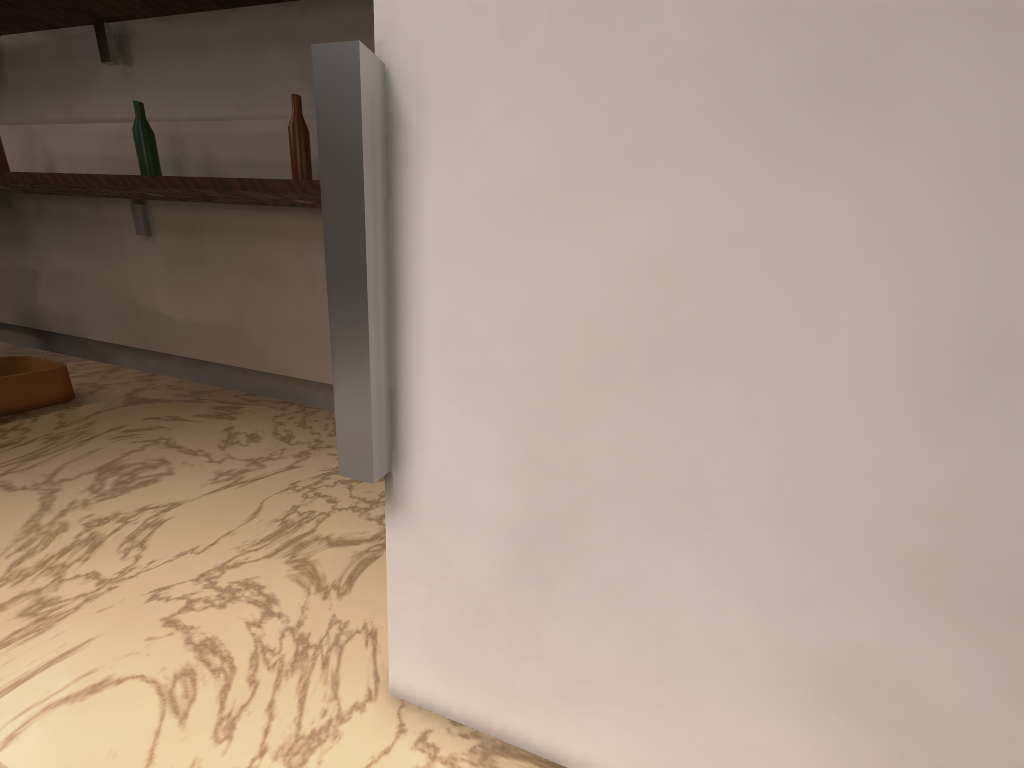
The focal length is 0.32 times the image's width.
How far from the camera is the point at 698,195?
9.69 inches

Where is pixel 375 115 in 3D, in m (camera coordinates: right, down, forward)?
(-0.104, -0.204, 0.278)

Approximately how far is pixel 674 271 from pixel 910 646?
0.34m

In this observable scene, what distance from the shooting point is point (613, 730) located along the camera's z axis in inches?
15.43

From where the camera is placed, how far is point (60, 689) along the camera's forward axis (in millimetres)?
460

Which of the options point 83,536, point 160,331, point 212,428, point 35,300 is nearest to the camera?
point 83,536

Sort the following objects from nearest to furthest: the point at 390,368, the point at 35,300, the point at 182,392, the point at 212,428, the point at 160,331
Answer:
the point at 390,368 < the point at 212,428 < the point at 182,392 < the point at 160,331 < the point at 35,300

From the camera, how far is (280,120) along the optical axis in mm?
1146

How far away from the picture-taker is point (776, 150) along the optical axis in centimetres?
22.9

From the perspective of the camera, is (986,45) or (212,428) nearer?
(986,45)

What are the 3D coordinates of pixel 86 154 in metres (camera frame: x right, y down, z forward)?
(-1.630, -0.879, 1.402)

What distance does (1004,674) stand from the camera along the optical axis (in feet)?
0.89

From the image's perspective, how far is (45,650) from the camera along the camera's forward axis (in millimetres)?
501

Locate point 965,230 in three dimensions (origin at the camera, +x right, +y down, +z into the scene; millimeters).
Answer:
(266, -90, 215)

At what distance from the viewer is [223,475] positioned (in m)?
0.92

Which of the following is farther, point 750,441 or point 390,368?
point 390,368

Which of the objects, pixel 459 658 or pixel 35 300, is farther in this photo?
pixel 35 300

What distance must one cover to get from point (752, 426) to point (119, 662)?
0.82 metres

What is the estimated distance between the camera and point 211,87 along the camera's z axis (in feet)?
4.06

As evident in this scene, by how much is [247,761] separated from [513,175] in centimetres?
66.5

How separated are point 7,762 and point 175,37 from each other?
1869mm

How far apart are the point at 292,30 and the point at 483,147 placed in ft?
4.55

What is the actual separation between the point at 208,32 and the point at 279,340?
39.46 inches
